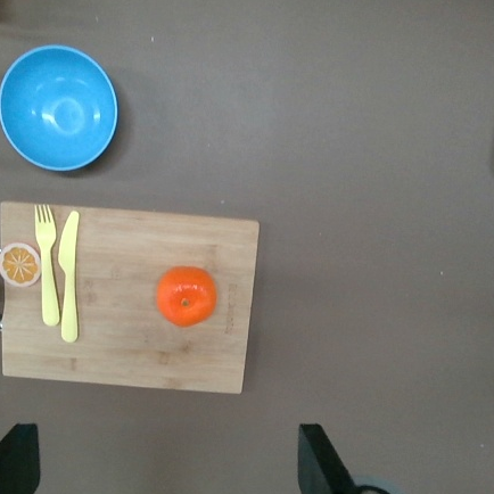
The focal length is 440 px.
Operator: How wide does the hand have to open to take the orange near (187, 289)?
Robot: About 71mm
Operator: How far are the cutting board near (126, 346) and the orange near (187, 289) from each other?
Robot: About 137mm
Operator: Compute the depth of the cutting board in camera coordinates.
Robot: About 592mm
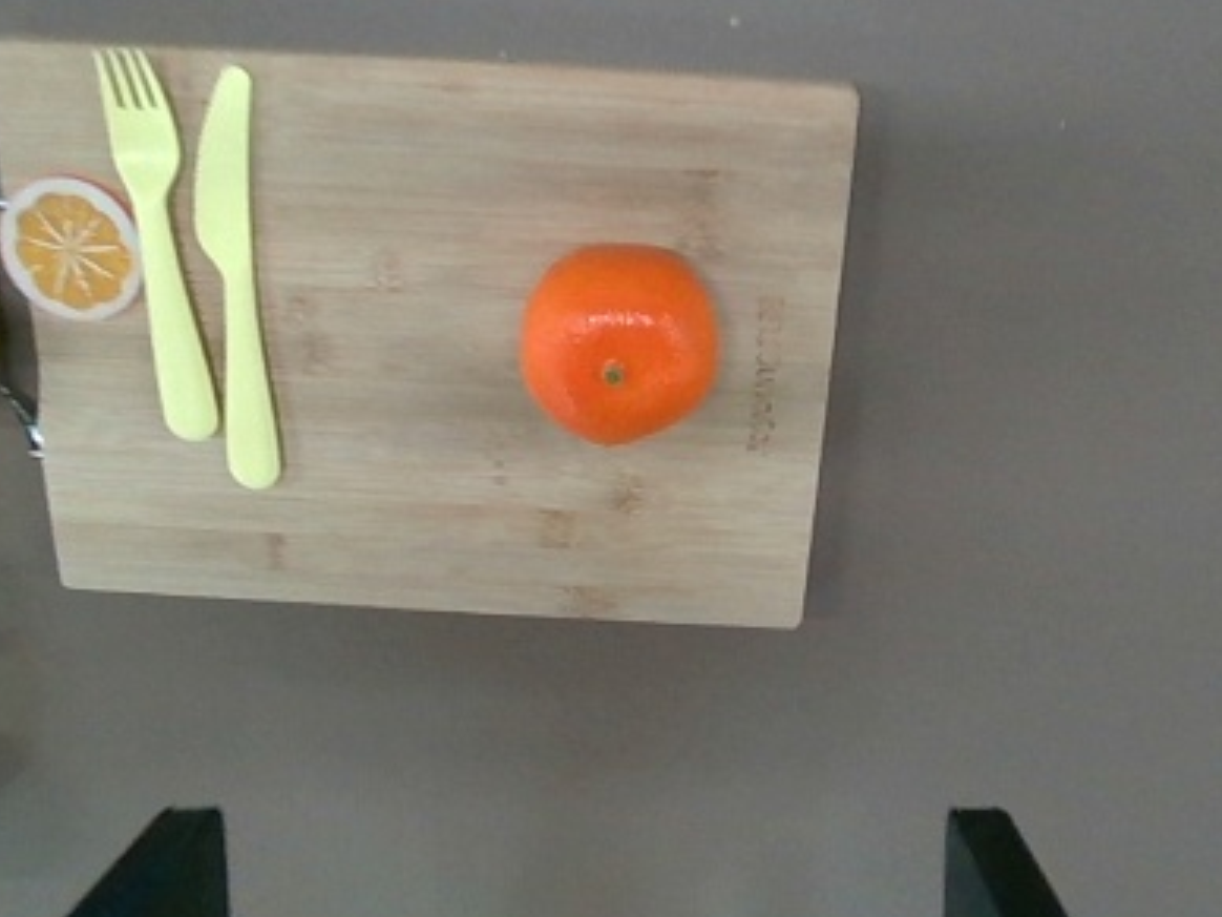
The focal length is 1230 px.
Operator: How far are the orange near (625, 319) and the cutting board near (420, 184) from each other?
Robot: About 105mm
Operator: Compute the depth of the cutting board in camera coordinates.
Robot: About 472mm
